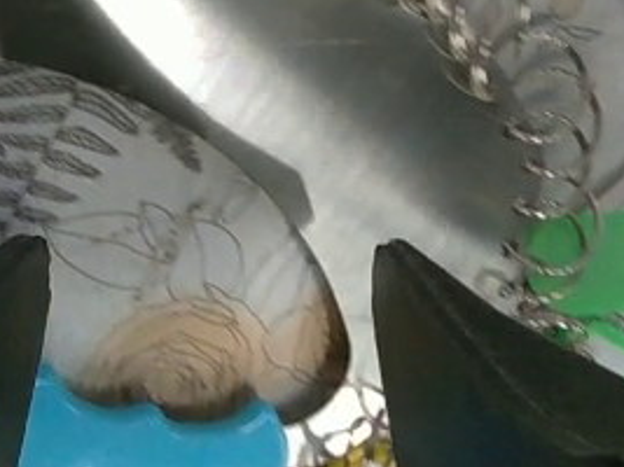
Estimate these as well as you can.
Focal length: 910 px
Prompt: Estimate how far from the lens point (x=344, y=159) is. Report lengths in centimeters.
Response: About 17.5 cm

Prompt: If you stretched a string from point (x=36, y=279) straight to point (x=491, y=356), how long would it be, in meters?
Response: About 0.075 m

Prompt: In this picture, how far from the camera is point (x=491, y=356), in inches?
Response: About 3.9 in

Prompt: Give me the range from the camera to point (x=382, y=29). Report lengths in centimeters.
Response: About 16.8 cm

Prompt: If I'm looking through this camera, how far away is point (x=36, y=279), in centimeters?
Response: About 14.1 cm

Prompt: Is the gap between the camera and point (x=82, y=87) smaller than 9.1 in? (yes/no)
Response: Yes

